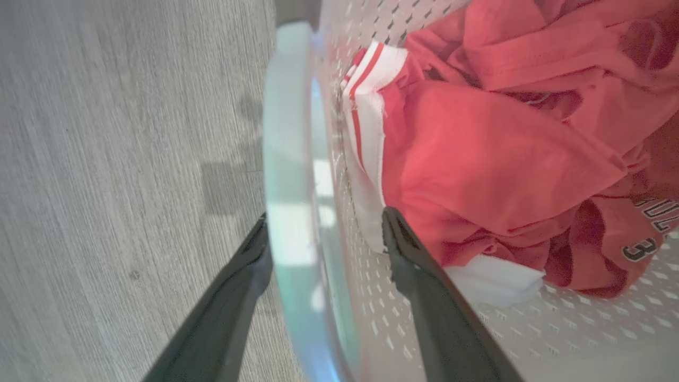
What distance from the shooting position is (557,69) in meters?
0.134

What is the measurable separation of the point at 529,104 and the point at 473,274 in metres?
0.106

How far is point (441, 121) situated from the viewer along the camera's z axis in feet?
0.465

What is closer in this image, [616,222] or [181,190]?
[616,222]

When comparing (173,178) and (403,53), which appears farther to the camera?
(173,178)

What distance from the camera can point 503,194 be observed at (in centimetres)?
15.1

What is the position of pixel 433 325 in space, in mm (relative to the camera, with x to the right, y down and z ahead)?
(23, 34, 62)

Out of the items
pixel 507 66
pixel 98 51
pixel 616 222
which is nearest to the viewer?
pixel 507 66

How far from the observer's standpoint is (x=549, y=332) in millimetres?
143

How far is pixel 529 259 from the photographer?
17.3 cm

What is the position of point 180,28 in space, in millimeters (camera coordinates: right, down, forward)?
(-124, -122, 198)

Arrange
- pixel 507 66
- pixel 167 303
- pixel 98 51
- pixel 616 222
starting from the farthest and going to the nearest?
pixel 167 303 → pixel 98 51 → pixel 616 222 → pixel 507 66

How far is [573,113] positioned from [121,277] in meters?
0.374

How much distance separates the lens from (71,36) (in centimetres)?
19.7

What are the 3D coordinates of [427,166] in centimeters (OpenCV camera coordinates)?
(4.9, -1.0, 14.5)

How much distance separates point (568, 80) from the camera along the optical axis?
0.453ft

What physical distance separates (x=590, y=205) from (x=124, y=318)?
40.8 cm

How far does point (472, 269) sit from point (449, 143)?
81 mm

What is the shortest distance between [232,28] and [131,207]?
177mm

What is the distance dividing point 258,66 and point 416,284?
0.200 meters

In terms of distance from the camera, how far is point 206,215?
230 mm

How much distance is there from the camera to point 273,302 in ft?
0.813

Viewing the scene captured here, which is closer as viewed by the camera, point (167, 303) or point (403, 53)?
point (403, 53)
